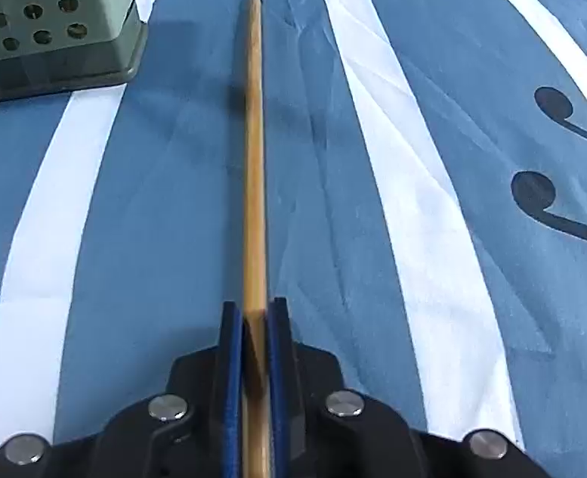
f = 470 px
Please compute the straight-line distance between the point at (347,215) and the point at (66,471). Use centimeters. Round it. ~12 centimeters
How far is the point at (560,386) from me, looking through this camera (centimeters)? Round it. ~12 centimeters
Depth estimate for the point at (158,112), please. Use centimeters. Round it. ~19 centimeters
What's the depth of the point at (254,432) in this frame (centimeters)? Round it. ~11 centimeters
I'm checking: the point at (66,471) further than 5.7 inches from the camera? no
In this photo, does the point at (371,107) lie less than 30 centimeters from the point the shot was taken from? yes
